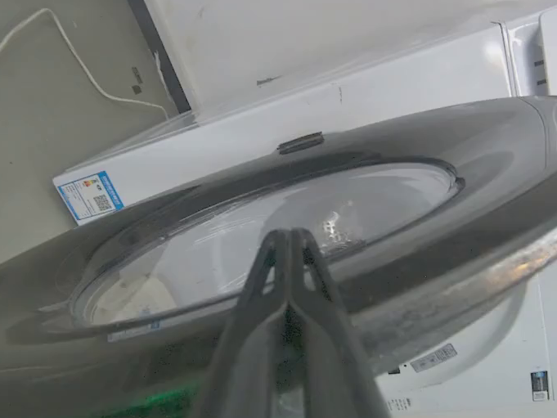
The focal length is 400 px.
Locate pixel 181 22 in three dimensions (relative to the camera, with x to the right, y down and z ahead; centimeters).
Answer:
(-26.7, -51.1, 110.9)

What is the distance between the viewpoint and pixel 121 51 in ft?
3.16

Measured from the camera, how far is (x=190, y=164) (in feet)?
2.03

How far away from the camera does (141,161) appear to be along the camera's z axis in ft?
2.12

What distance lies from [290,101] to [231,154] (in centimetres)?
11.7

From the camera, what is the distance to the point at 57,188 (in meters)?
0.72

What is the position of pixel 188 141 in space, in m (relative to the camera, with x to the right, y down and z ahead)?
(-0.136, -0.102, 0.612)

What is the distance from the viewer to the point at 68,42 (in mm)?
816

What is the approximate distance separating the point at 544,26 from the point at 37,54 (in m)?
0.89

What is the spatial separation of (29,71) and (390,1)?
2.627 ft

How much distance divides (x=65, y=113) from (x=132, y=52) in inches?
12.25

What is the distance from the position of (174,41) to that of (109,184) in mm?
626

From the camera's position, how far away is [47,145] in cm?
72.1

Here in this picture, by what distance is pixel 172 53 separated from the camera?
3.754 feet

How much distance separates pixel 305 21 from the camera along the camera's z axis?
3.373 ft

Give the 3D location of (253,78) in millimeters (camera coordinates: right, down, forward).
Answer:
(-68, -358, 1115)

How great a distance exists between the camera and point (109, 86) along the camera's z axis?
90.1 centimetres
